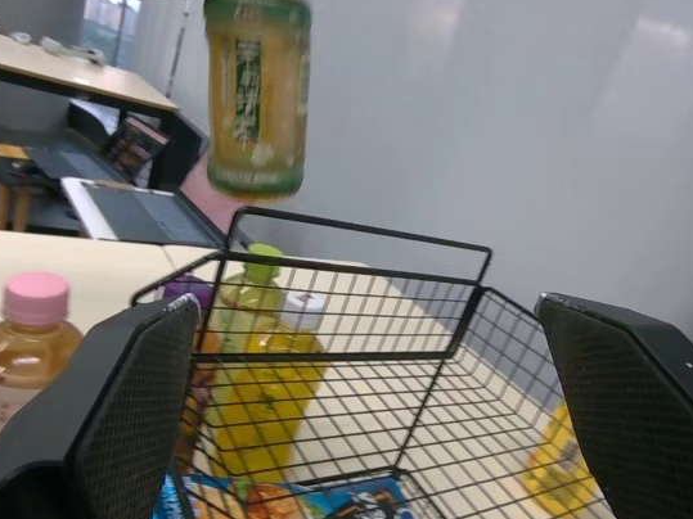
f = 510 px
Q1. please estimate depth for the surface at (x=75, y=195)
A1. 1.125 meters.

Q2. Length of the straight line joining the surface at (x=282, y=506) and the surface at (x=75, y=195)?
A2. 1.077 meters.

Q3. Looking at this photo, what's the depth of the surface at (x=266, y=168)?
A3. 0.267 meters.

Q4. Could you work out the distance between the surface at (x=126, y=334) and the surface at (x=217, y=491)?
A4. 0.223 meters.

